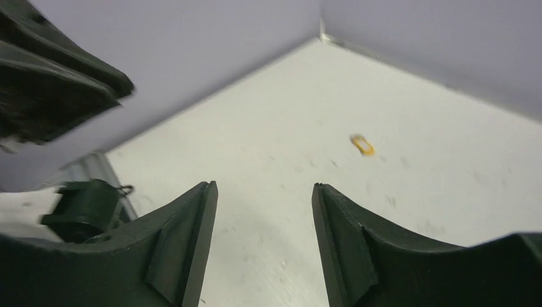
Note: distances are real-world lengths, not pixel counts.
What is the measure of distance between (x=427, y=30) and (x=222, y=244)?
2.162 feet

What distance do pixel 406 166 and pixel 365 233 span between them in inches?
19.13

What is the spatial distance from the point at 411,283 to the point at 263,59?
830 mm

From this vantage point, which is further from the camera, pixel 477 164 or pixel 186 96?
pixel 186 96

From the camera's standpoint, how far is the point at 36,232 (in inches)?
14.05

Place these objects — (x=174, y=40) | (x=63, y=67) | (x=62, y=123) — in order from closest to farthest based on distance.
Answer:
(x=63, y=67)
(x=62, y=123)
(x=174, y=40)

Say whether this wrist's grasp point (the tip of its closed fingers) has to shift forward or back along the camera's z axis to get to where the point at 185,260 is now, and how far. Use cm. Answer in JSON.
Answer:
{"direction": "back", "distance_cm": 5.2}

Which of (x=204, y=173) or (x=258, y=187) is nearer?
(x=258, y=187)

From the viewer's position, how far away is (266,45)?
80.3 cm

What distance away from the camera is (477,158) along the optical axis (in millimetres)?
499

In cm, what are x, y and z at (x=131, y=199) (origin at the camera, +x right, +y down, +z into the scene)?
(-26.9, 9.1, 54.3)

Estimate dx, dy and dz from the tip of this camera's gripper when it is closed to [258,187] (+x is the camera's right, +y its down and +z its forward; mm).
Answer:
(-17, 45, 372)

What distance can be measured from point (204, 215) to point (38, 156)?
64.1 cm

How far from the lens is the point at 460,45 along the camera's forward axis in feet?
2.001

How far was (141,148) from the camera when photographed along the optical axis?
0.645 metres

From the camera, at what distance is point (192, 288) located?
105 mm

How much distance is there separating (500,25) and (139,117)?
794 mm

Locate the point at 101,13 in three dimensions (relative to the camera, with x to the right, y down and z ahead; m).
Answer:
(-0.314, -0.262, 0.515)

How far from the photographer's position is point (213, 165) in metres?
0.575

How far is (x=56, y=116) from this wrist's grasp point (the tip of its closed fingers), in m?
0.141

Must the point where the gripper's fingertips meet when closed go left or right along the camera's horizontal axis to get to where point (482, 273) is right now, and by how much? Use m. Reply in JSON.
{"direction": "right", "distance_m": 0.032}

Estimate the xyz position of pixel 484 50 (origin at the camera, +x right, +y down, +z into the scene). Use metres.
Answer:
(0.456, -0.216, 0.579)

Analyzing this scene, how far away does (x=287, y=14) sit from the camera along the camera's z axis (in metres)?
0.791

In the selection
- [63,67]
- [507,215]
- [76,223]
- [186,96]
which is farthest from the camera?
[186,96]

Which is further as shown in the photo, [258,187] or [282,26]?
[282,26]

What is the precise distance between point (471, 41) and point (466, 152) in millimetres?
260

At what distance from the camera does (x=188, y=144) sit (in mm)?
632
